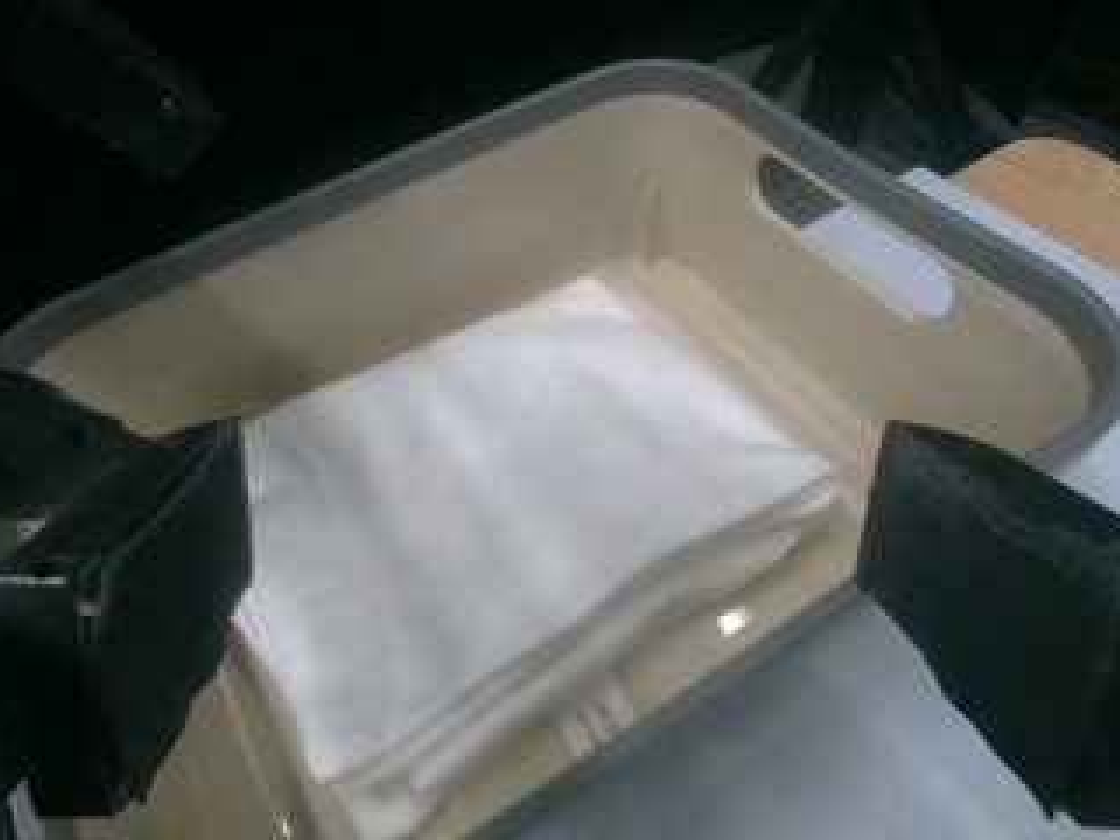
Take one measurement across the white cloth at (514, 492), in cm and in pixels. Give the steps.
Actual size ≈ 16.8 cm
Opposite edges: (270, 670), (694, 361)
Size in the image = √((694 - 270)² + (670 - 361)²) = 525 px
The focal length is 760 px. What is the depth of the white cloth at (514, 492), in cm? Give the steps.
Depth = focal length · actual size / size in the image = 760 · 16.8 / 525 = 24.3 cm
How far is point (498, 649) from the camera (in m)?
0.204
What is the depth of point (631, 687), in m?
0.226
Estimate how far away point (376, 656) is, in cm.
21.2
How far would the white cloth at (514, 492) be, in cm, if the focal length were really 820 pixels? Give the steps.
Depth = focal length · actual size / size in the image = 820 · 16.8 / 525 = 26.2 cm
